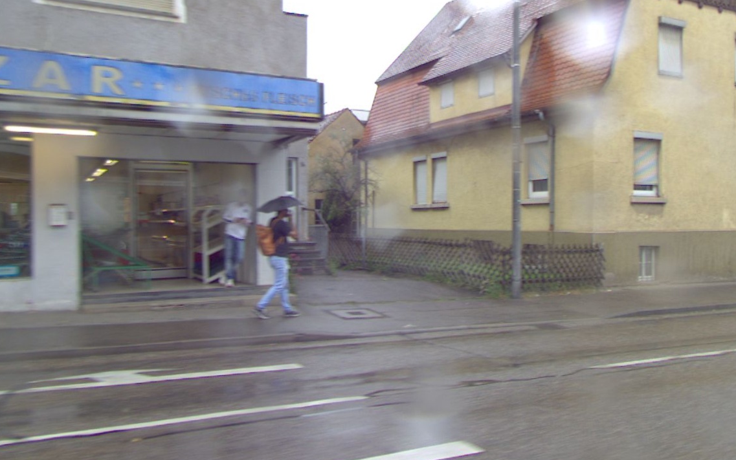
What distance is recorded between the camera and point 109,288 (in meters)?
10.3

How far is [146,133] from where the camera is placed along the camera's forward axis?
10.4 m

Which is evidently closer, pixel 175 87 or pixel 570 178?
pixel 175 87

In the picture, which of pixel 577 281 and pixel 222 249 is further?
pixel 577 281

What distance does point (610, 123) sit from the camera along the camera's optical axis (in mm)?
15898

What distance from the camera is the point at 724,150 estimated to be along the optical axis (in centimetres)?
1808

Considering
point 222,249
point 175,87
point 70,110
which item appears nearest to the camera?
point 70,110

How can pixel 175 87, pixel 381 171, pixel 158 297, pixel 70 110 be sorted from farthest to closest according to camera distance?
pixel 381 171 > pixel 158 297 > pixel 175 87 > pixel 70 110

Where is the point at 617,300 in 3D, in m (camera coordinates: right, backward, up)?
(4.98, -12.83, -1.35)

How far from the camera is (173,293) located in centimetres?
1069

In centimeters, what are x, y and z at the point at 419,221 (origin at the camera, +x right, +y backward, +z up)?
(180, -2227, 29)

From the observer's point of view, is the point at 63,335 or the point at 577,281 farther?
the point at 577,281

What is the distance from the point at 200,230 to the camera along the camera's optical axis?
1413 cm

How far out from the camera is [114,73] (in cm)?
893

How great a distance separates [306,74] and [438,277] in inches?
256

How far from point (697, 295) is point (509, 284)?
12.9 feet

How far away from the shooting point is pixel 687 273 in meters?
17.4

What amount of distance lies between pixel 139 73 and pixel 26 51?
1.44 metres

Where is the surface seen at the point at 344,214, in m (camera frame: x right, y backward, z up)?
(-0.85, -22.43, 0.52)

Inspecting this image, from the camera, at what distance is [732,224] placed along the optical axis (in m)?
18.2

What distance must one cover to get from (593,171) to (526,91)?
3.24 metres

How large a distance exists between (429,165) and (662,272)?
8083 millimetres

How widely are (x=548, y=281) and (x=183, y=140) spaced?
28.2 feet
